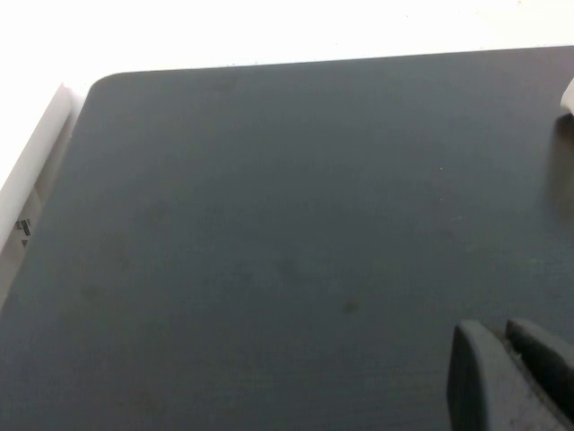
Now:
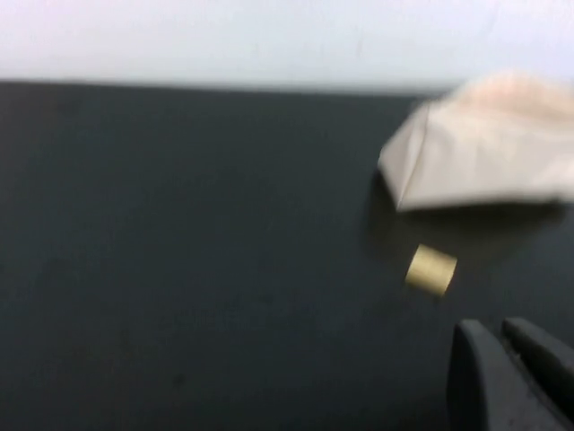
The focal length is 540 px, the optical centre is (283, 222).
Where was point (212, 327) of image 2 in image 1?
[378, 251]
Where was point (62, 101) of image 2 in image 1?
[216, 79]
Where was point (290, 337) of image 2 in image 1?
[473, 261]
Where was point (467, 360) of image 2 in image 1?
on the gripper
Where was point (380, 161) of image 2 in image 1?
[563, 104]
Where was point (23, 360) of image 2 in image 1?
[181, 275]
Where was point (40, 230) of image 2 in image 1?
[197, 172]
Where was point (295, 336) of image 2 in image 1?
[480, 260]
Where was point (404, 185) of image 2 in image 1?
out of view
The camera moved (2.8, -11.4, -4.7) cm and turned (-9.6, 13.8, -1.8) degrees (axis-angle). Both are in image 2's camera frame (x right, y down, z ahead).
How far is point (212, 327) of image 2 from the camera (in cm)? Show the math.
Same point in image 1: (378, 251)
Lens distortion: small
With the camera's turn undone = (378, 251) rotated by (9.6, -13.8, 1.8) degrees = (247, 161)
Parallax in y = 161 − 327 = -166 px
Pixels from centre = 161 − 222 = -61 px
Depth = (focal length × move down − pixels from centre × move ahead) / parallax = (540 × (-11.4) − (-61) × (-4.7)) / (-166) = (-6156 − 286.7) / (-166) = -6442.7 / (-166) = 38.8 cm
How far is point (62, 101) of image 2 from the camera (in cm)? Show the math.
Same point in image 1: (216, 79)
Lens distortion: small
With the camera's turn undone = (216, 79) rotated by (9.6, -13.8, 1.8) degrees = (74, -41)
Parallax in y = -41 − 101 = -142 px
Pixels from centre = -41 − 222 = -263 px
Depth = (focal length × move down − pixels from centre × move ahead) / parallax = (540 × (-11.4) − (-263) × (-4.7)) / (-142) = (-6156 − 1236.1) / (-142) = -7392.1 / (-142) = 52.1 cm
